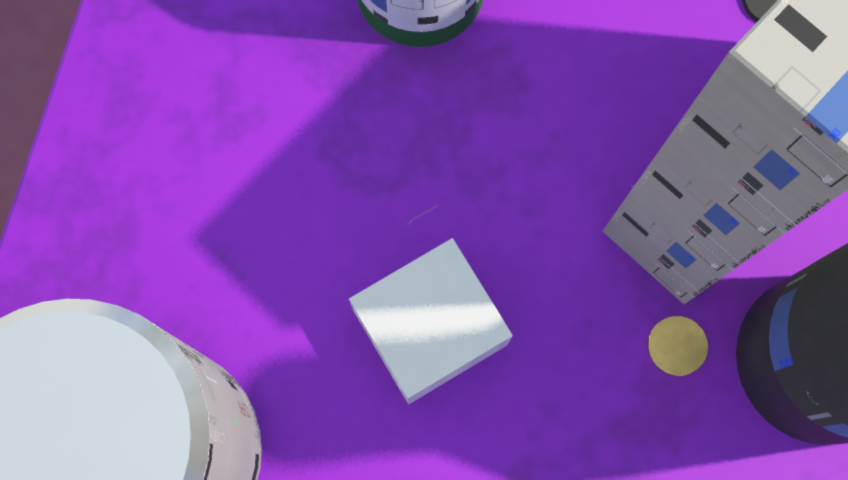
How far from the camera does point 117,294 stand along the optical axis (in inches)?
16.30

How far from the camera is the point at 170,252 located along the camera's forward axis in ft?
1.369

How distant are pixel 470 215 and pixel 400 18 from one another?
7.4 centimetres

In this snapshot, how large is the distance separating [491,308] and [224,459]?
107mm

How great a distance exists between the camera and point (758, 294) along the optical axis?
41.5 centimetres

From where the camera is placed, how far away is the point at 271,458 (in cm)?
40.2

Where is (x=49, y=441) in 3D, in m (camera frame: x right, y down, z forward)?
(-0.095, 0.051, 0.295)

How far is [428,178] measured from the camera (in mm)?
423

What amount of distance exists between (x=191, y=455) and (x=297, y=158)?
15.5 centimetres

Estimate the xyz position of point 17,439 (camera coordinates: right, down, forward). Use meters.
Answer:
(-0.103, 0.050, 0.295)

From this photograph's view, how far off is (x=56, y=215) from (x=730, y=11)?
0.259 m

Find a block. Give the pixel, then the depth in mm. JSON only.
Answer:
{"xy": [430, 320], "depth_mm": 386}

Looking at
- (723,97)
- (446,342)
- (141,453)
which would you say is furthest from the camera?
(446,342)

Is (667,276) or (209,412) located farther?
(667,276)

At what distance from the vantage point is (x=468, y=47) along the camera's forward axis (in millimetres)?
434

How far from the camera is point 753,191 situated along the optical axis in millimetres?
294

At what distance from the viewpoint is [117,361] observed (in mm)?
299

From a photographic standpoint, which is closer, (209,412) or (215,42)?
(209,412)
